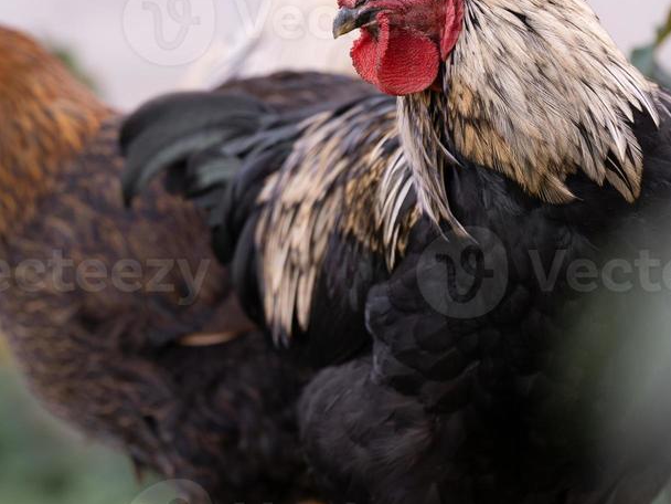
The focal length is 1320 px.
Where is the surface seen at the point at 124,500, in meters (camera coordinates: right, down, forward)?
(-0.85, 1.00, 5.28)

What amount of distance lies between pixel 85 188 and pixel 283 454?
666mm

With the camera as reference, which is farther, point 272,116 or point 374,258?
point 272,116

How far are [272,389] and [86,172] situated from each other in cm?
62

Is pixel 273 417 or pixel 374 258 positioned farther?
pixel 273 417

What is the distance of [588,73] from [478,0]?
15 cm

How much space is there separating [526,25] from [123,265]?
1053mm

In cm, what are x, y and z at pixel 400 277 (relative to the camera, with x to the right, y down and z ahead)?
(8, 3, 172)

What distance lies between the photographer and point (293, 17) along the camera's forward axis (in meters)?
2.83

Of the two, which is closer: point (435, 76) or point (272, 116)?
point (435, 76)

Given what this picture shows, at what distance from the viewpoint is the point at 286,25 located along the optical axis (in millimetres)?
2832

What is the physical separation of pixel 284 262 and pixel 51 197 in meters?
0.75

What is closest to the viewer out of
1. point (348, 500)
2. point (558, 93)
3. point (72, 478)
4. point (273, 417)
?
point (558, 93)

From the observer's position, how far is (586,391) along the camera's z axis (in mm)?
1699

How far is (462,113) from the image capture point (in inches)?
62.9

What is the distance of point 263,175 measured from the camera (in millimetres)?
2124

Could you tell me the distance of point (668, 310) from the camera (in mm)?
1660

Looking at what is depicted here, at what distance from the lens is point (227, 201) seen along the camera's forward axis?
2164 millimetres

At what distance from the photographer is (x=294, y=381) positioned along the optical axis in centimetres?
217

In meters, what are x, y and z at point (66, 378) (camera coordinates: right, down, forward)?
(-0.51, 0.24, 2.49)

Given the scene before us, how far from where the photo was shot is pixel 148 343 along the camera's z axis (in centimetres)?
237

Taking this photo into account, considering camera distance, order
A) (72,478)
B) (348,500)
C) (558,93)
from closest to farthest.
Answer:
(558,93) → (348,500) → (72,478)

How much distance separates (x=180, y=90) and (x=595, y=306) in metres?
1.18
